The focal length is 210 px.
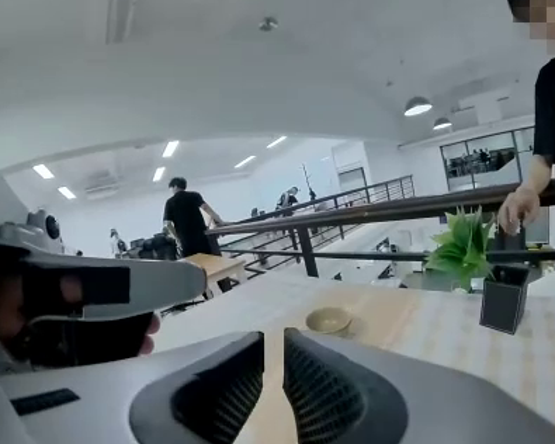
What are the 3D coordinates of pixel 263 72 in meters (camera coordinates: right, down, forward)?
(-0.186, -2.152, 2.678)

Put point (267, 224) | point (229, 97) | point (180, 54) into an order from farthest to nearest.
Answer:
1. point (229, 97)
2. point (180, 54)
3. point (267, 224)

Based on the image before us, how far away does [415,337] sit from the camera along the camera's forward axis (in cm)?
41.4

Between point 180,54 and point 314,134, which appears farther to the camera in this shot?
point 314,134

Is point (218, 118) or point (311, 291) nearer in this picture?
point (311, 291)

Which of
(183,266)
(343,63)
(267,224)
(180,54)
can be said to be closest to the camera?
(183,266)

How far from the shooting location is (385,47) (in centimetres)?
267.5

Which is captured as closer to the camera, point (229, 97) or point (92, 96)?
point (92, 96)

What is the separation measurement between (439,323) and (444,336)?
52 millimetres

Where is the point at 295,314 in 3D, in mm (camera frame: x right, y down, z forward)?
(63, 308, 676)

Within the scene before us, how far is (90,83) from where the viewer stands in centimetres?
153.5

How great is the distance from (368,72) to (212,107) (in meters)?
2.903

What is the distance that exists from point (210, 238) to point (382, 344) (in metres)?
2.213

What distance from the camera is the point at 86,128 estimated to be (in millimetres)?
1612

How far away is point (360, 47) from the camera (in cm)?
268.6

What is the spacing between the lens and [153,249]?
2.779 m

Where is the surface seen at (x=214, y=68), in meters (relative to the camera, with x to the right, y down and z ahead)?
(-0.789, -1.968, 2.294)

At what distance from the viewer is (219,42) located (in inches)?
86.29

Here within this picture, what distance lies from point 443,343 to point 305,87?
373.6 centimetres

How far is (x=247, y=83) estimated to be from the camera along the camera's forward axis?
2624 millimetres

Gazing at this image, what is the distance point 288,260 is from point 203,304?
2.510 meters

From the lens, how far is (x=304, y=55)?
2785mm

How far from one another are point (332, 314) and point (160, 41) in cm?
306.1
